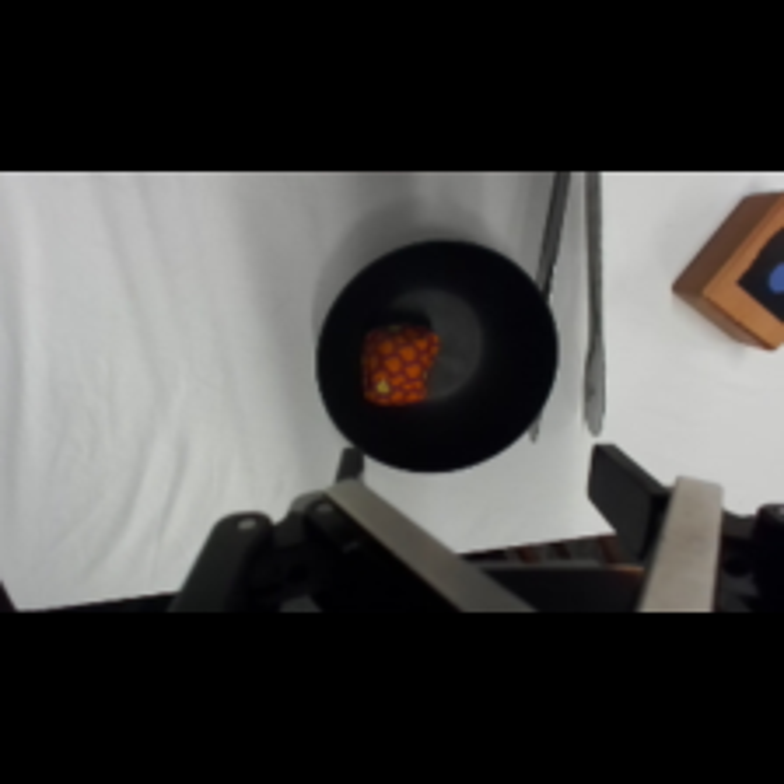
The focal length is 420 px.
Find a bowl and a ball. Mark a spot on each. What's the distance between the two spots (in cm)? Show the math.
Bowl: pixel (498, 358), depth ≈ 35.3 cm
Ball: pixel (400, 365), depth ≈ 33.3 cm
Offset in the image plane ≈ 8.2 cm
Depth offset = 35.3 - 33.3 = 2.0 cm
Distance = √(offset in the image plane² + depth offset²) = √(8.2² + 2.0²) = 8.4 cm
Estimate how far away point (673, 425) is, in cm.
40.0
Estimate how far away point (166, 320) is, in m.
0.34
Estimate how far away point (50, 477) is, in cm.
37.9
